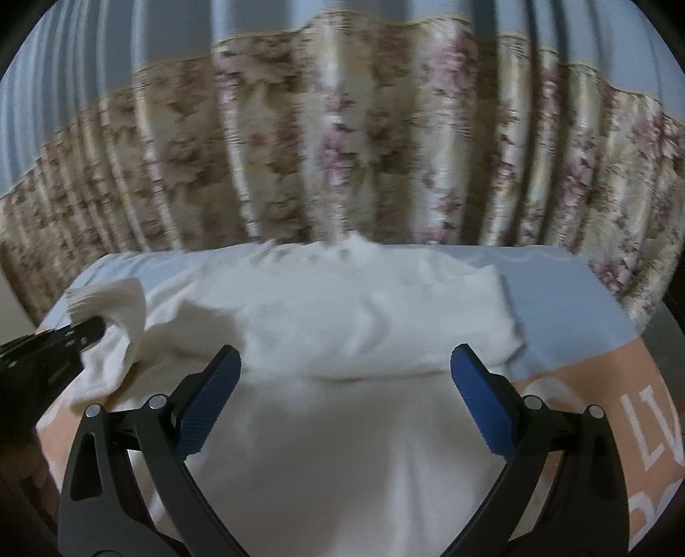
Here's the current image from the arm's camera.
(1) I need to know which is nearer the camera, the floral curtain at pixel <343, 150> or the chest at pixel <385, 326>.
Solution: the chest
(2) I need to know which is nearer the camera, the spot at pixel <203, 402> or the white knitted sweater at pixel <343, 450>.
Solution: the spot at pixel <203, 402>
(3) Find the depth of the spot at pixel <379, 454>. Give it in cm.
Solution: ~16.1 cm
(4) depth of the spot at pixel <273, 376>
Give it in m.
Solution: ~0.220 m
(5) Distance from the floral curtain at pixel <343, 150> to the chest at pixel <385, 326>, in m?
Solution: ~0.323 m
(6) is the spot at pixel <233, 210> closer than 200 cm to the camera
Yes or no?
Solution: yes
